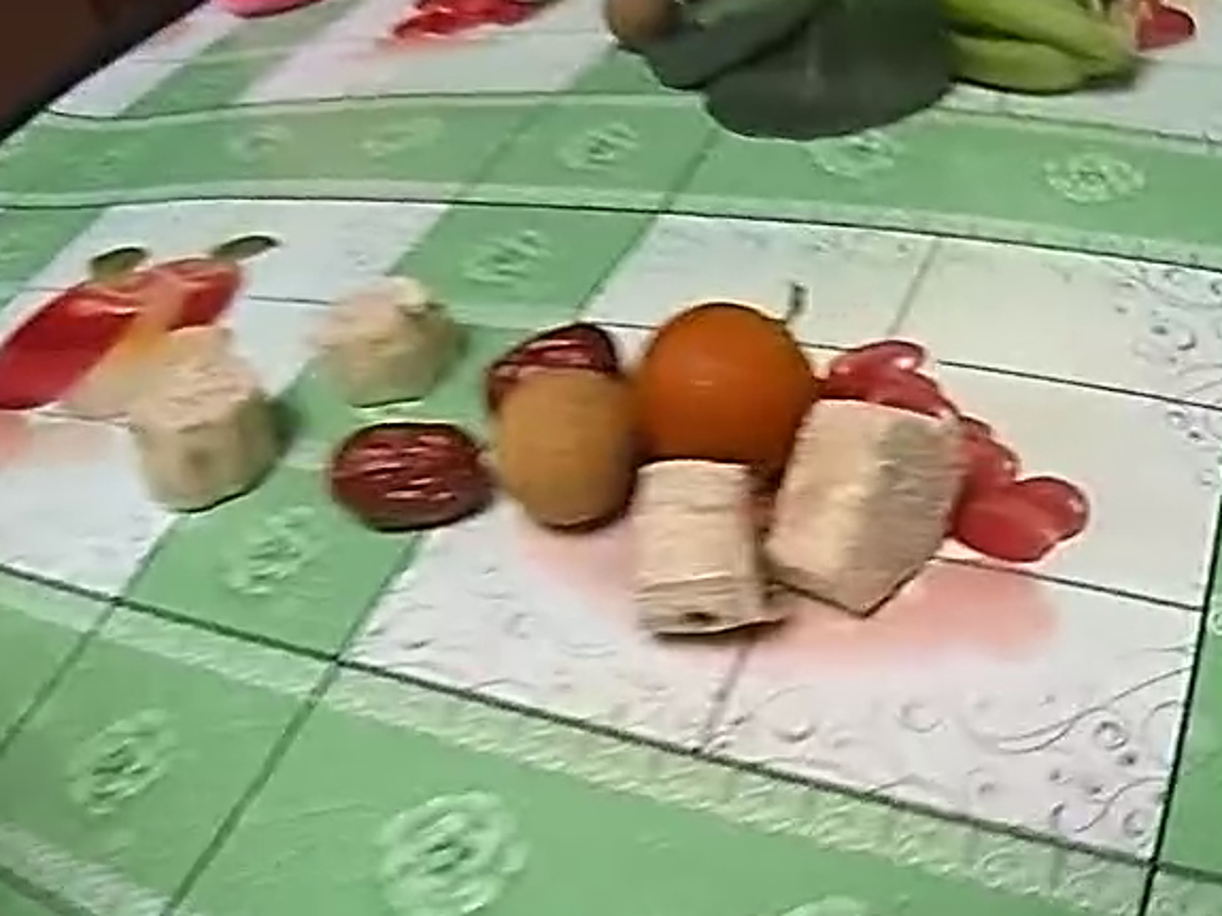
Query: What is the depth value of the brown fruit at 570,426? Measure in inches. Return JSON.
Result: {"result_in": 8.5}
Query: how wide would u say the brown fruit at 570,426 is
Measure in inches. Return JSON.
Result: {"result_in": 0.9}
